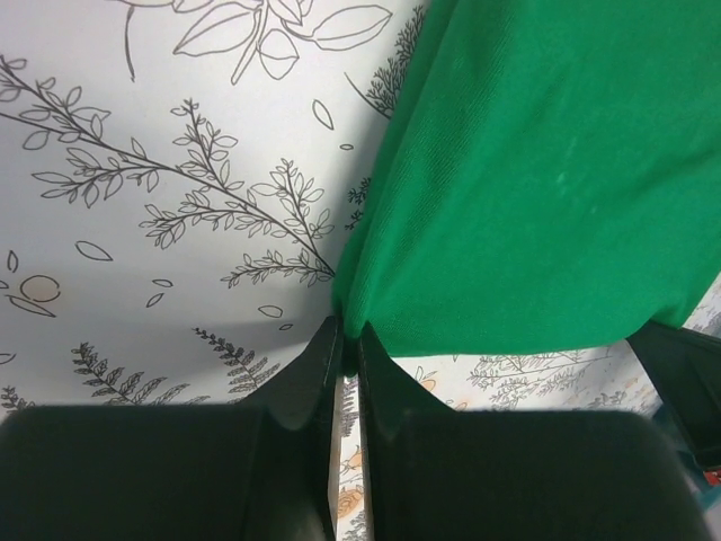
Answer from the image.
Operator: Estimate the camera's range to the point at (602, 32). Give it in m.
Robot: 0.125 meters
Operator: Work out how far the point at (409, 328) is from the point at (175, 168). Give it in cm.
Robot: 9.6 centimeters
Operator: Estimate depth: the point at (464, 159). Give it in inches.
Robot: 4.9 inches
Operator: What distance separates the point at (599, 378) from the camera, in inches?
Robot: 12.6 inches
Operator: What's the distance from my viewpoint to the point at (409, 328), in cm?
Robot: 15.9 centimeters
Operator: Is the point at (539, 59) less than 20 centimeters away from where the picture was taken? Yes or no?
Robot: yes
